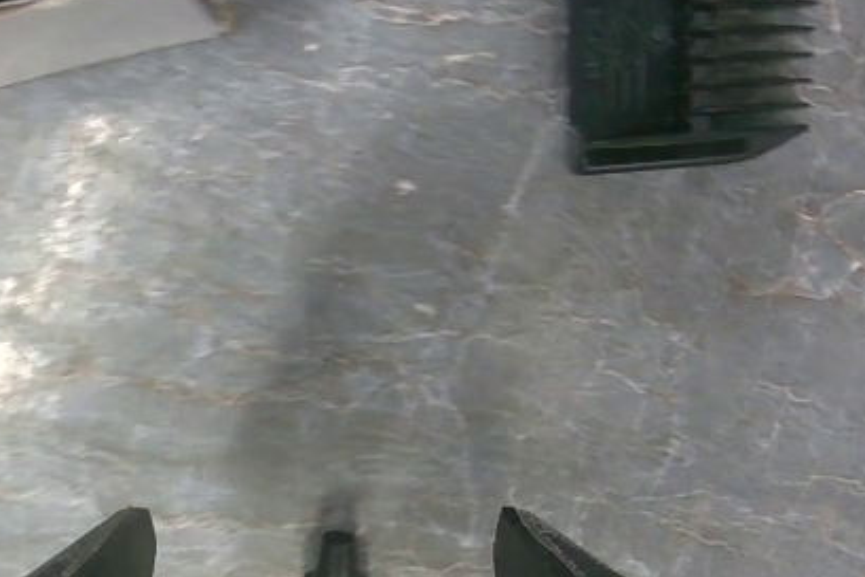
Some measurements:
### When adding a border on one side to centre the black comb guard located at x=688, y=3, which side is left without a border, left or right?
left

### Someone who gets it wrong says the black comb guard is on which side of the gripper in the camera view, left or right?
left

